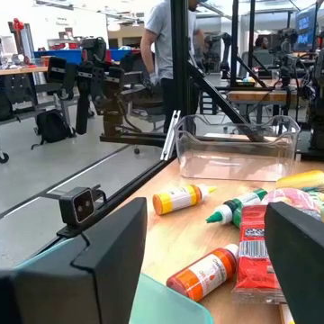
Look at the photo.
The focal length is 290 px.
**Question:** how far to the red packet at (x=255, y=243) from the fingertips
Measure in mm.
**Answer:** From the fingertips, the distance to the red packet at (x=255, y=243) comes to 244 millimeters.

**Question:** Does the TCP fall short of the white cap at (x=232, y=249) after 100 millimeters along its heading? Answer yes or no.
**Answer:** Yes.

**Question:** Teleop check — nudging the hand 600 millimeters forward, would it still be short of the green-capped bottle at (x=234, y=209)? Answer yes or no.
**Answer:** No.

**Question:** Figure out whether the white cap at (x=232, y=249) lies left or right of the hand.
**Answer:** To center on the white cap at (x=232, y=249), the arm must translate right.

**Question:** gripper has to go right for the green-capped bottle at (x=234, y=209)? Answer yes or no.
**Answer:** Yes.

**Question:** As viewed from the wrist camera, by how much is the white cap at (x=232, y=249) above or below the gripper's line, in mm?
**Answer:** In the end effector frame, the vertical misalignment between the approach axis and the white cap at (x=232, y=249) is 163 millimeters down.

